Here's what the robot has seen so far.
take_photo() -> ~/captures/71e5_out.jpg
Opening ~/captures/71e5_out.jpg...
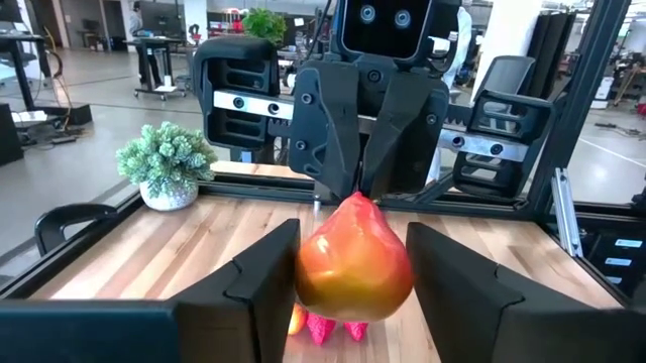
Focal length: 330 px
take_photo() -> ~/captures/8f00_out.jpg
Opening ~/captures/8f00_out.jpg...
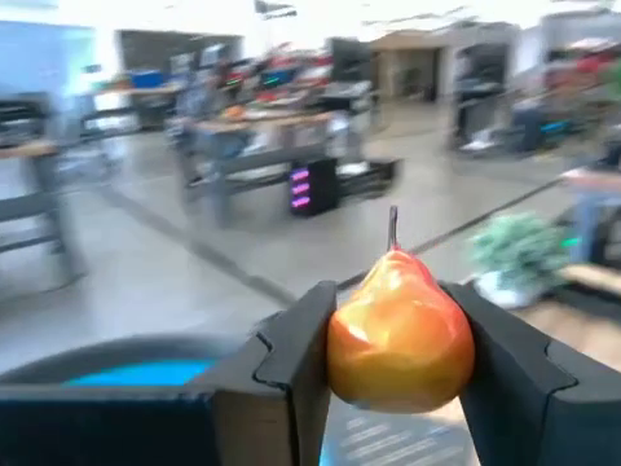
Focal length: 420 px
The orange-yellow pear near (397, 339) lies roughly 2.9 cm from the fingertips.
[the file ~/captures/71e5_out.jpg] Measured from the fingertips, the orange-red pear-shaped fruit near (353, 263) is 2.5 cm away.
